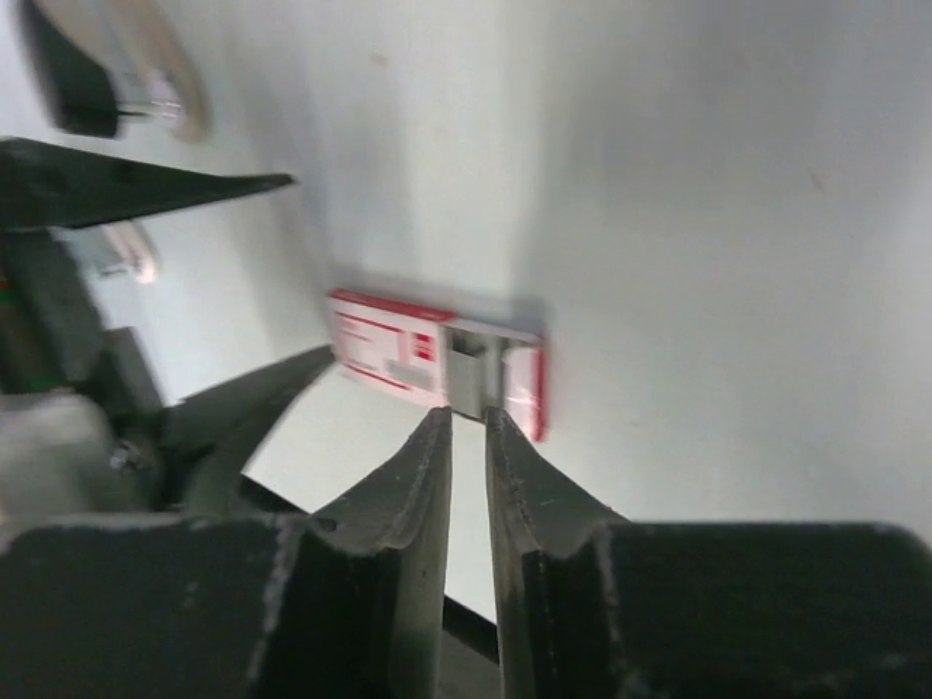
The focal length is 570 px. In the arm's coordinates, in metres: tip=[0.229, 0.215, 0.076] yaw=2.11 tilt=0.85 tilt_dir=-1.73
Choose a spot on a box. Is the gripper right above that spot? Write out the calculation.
Box: pixel (393, 350)
Where the gripper would land: (571, 360)
Offset right in the picture ≈ -0.072 m
Offset up in the picture ≈ -0.011 m
Picture right, in the arm's axes = (cos(yaw), sin(yaw)) = (cos(2.11), sin(2.11)) = (-0.513, 0.858)
Picture up, in the arm's axes = (-sin(yaw), cos(yaw)) = (-0.858, -0.513)
Move = offset right * picture right + offset up * picture up = -0.072 * (-0.513, 0.858) + (-0.011) * (-0.858, -0.513) = (0.046, -0.056) m
Goal = tip + move = (0.229, 0.215) + (0.046, -0.056) = (0.275, 0.159) m
Length of the move = sqrt(0.046^2 + (-0.056)^2) = 0.072 m
Lined up (within 0.02 m)? 0.072 >= 0.02, so no
